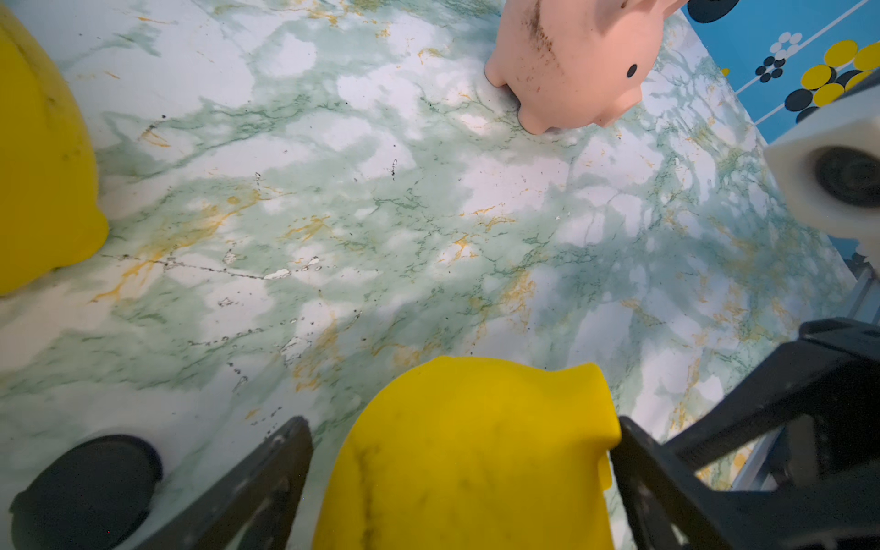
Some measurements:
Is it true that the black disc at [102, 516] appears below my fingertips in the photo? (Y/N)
Y
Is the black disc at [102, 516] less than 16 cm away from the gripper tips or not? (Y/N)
Y
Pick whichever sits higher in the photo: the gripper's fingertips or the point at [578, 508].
the gripper's fingertips
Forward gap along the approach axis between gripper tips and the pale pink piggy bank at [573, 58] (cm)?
16.5 cm
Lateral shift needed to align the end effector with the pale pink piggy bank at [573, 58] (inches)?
2.9 in right
